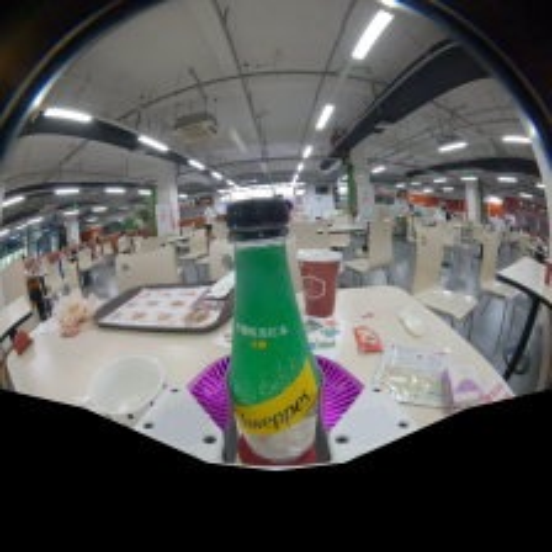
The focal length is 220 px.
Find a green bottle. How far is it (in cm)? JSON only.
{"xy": [272, 375], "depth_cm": 8.7}
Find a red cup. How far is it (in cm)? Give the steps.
Position in the image: (319, 267)
Endpoints: (304, 283), (336, 283)
Size in the image = 336 - 304 = 32 px
True size: about 6.2 cm
Depth = focal length * true size / size in the image = 220 * 6.2 / 32 = 42.6 cm
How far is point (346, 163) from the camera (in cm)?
610.9
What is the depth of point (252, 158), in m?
6.725
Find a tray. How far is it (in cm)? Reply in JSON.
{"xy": [104, 311], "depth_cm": 45.6}
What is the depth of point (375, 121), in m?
3.344
